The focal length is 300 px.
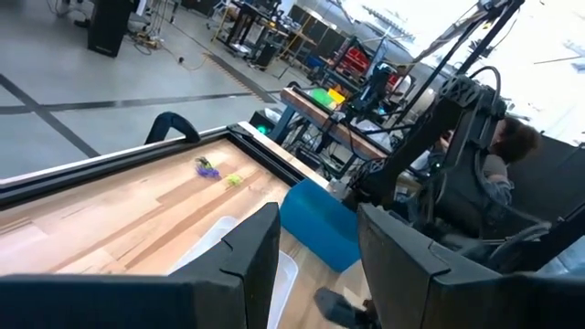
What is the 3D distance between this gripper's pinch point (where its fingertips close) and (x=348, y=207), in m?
0.603

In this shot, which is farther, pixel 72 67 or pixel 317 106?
pixel 72 67

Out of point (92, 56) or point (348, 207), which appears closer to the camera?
point (348, 207)

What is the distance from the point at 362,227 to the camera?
0.316 feet

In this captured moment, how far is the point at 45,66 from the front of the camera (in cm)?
214.3

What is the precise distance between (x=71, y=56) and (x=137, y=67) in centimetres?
60.5

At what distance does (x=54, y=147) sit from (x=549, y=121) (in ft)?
17.368

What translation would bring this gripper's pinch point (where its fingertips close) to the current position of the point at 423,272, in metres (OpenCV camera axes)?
(0.017, 0.003, -0.048)

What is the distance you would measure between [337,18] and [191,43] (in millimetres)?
2421

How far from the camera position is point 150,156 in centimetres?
51.7

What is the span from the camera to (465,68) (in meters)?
1.501

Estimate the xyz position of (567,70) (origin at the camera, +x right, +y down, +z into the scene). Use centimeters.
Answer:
(347.6, -122.5, 373.6)

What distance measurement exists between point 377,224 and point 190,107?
10.125 feet

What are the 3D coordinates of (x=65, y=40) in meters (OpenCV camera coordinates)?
(-2.065, -1.139, 2.641)

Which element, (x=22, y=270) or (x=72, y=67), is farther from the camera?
(x=72, y=67)

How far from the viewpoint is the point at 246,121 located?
3423 millimetres

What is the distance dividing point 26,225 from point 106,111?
2110 millimetres

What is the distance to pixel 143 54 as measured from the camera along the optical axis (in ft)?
10.990

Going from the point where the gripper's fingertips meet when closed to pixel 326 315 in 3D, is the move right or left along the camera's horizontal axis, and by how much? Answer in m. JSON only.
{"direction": "right", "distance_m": 0.025}

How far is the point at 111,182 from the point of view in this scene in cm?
43.3

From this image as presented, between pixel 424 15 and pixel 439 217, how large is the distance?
16.017ft

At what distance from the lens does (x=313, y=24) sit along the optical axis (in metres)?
4.987

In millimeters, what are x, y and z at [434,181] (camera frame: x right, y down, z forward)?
(180, 19, 379)

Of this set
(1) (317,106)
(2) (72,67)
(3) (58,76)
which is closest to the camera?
(1) (317,106)

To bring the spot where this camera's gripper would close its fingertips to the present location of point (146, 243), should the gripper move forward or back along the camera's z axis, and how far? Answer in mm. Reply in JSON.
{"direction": "forward", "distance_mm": 274}

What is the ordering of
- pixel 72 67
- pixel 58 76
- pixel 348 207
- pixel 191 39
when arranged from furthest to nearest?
1. pixel 191 39
2. pixel 72 67
3. pixel 58 76
4. pixel 348 207

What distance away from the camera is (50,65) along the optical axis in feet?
7.189
